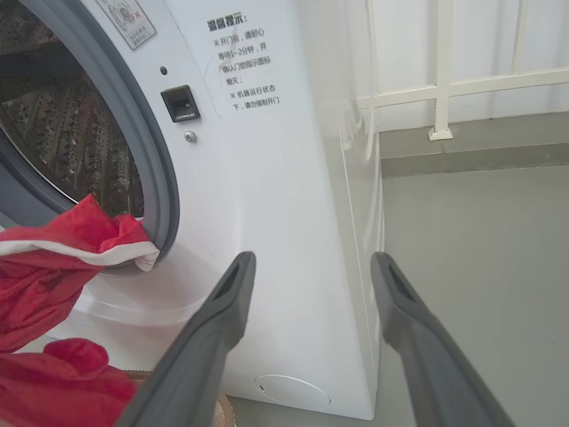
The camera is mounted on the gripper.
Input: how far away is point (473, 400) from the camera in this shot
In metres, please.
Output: approx. 0.052 metres
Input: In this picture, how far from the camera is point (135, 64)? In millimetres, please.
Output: approx. 185 millimetres
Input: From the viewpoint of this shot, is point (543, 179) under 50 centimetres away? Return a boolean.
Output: false
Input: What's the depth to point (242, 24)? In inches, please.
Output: approx. 5.3 inches
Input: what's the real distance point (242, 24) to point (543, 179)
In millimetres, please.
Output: approx. 893 millimetres
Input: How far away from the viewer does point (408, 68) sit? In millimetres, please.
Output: approx. 771 millimetres
